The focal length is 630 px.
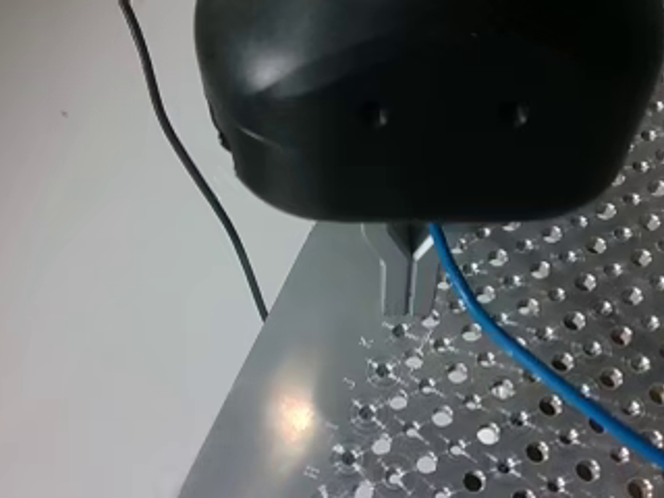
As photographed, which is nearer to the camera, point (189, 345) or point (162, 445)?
point (162, 445)

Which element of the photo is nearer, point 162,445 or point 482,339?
point 482,339

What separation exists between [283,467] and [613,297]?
0.163m

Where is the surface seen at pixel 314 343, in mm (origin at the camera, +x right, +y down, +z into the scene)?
(-8, 43, 289)

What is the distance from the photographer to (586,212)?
11.79 inches

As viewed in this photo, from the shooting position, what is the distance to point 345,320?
0.292 meters

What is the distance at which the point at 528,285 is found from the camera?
0.286 meters

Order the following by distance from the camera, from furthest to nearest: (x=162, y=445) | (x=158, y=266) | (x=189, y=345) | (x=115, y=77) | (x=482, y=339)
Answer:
(x=115, y=77), (x=158, y=266), (x=189, y=345), (x=162, y=445), (x=482, y=339)

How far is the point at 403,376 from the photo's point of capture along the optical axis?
275 millimetres

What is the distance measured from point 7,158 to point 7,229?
0.171 metres

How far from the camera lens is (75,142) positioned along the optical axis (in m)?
1.286

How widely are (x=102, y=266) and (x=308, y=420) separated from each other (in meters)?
0.945

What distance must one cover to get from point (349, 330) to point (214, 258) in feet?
2.725

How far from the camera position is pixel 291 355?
288mm

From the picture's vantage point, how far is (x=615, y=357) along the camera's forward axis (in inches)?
10.39

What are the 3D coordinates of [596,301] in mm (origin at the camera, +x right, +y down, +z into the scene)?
(118, 24, 277)

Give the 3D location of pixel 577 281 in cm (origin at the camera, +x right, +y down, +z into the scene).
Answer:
(11.3, 1.5, 28.5)

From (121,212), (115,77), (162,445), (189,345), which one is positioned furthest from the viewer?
(115,77)

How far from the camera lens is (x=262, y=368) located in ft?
0.943

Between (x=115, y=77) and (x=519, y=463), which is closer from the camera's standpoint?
(x=519, y=463)

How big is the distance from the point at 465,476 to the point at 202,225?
93.3 cm

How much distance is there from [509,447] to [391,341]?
0.068 meters

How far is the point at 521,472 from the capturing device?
0.814ft
